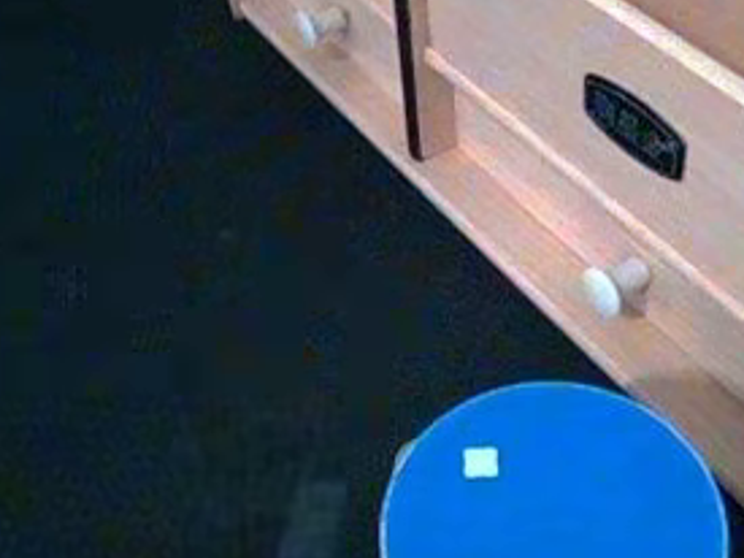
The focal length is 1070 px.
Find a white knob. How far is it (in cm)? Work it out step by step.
Location: (618, 288)
Edges: (588, 297), (651, 283)
Apparent size = √((651 − 588)² + (297 − 283)²) = 65 px
Physical size ≈ 1.5 cm
Depth = focal length × physical size / apparent size = 1070 × 1.5 / 65 = 24.7 cm
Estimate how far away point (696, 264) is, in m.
0.22
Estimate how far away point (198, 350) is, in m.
0.27
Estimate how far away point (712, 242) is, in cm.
21.0
